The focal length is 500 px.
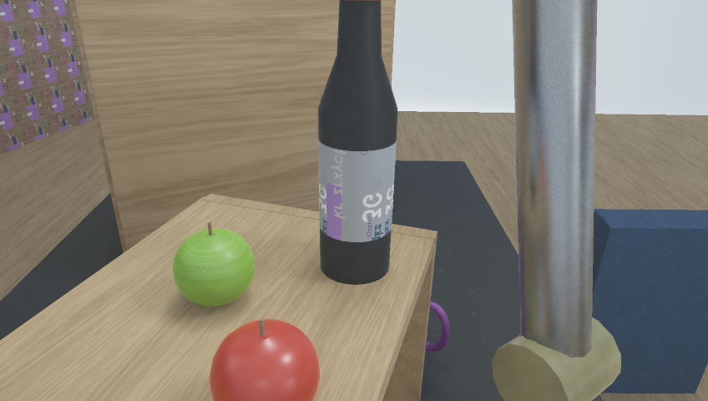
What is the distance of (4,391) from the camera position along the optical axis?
302 mm

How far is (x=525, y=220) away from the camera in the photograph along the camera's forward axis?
431 millimetres

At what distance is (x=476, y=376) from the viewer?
0.658m

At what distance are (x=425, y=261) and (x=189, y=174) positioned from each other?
0.464 metres

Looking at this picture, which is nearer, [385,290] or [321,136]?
[321,136]

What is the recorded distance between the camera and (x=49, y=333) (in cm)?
34.9

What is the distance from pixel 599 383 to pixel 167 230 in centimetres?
42.7

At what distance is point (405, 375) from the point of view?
0.558 metres

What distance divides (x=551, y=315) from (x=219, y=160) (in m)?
0.540

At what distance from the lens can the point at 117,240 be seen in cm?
95.6

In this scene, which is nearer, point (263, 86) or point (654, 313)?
point (263, 86)

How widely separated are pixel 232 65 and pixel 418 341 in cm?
47.1

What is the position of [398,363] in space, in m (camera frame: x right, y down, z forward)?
(0.049, 0.181, 0.554)

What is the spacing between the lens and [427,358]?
0.685m

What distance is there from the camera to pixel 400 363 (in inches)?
21.78

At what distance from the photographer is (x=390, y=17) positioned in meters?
0.815

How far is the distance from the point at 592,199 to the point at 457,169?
904 mm

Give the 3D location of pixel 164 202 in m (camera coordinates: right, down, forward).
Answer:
(-0.290, 0.003, 0.770)

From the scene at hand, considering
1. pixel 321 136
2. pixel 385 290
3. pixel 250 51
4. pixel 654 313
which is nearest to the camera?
pixel 321 136

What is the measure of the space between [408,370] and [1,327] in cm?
59.8

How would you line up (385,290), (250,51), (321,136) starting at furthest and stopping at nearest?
(250,51)
(385,290)
(321,136)

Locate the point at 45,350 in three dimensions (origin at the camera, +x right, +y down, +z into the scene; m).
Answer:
(-0.206, 0.100, 0.334)

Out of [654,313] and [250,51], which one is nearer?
[250,51]
